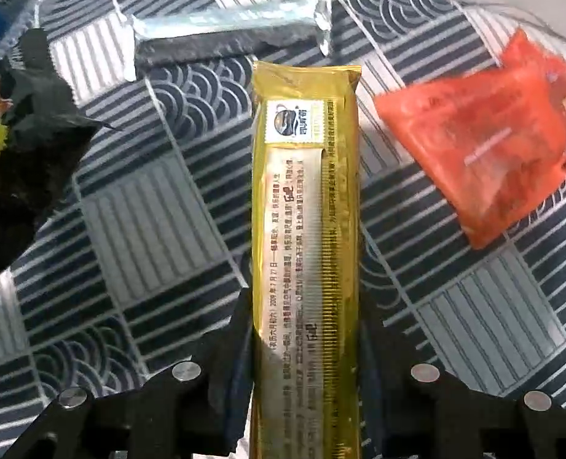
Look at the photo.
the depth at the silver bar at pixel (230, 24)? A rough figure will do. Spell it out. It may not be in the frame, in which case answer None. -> Twenty-one centimetres
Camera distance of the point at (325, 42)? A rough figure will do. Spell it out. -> Twenty-two centimetres
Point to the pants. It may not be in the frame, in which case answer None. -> None
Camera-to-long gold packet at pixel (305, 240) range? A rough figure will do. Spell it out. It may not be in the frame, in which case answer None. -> Ten centimetres
